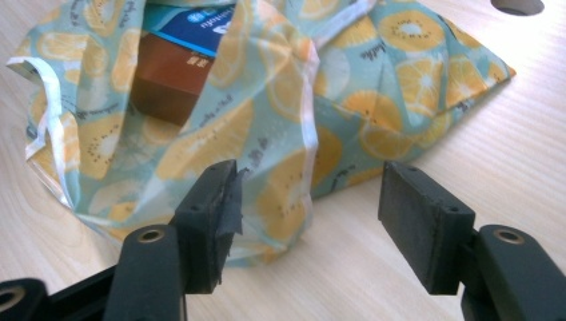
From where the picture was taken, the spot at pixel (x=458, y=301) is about 16 cm away.
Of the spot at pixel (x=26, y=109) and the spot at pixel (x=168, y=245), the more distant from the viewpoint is the spot at pixel (x=26, y=109).
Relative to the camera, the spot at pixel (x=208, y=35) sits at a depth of 23 cm.
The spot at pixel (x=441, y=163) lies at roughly 21 cm from the camera.
